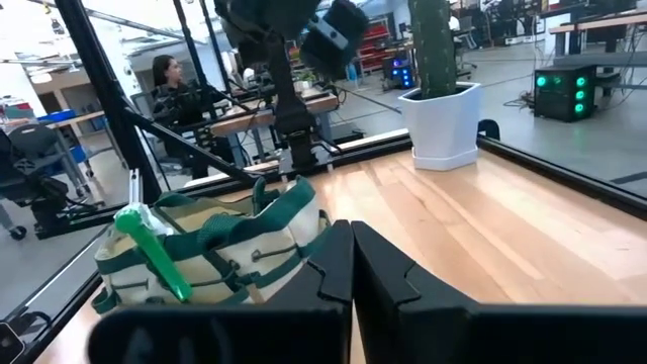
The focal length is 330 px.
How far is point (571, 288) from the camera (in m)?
0.297
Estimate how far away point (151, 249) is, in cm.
23.0
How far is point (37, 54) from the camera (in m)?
4.197
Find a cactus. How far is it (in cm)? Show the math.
Pixel: (435, 36)
Edge pixels: (416, 50), (453, 45)
Span in pixels = sqrt((453 - 416)^2 + (50 - 45)^2) = 37 px
Actual span: about 6.2 cm
Distance = focal length * actual span / span in pixels = 330 * 6.2 / 37 = 55.3 cm
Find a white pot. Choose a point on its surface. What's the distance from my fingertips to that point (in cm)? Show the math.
Where the fingertips would meet: at (354, 236), depth: about 10.9 cm
White pot: at (441, 119), depth: about 56.6 cm
Forward = object depth - fingertip depth = 56.6 - 10.9 = 45.7 cm
Right of the fingertips: about 19.6 cm
Down from the fingertips: about -12.3 cm
Total distance = sqrt(forward^2 + right^2 + down^2) = sqrt(45.7^2 + 19.6^2 + (-12.3)^2) = 51.2 cm
